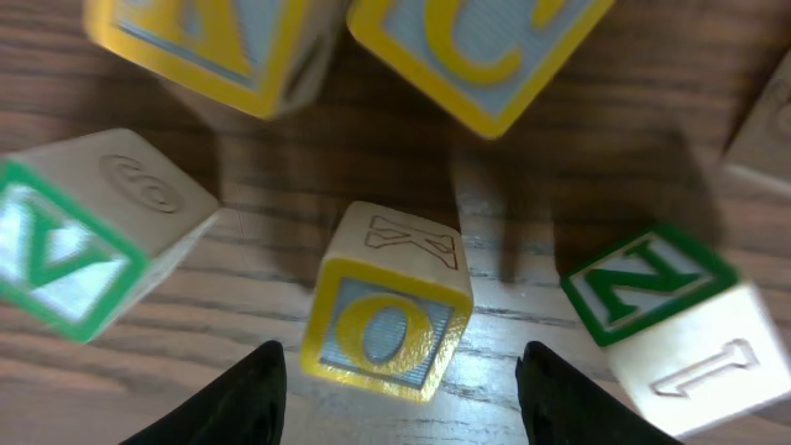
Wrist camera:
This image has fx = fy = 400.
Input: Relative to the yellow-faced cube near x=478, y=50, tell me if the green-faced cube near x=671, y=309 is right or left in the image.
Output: Right.
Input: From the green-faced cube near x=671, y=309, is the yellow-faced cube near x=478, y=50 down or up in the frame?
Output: Up.
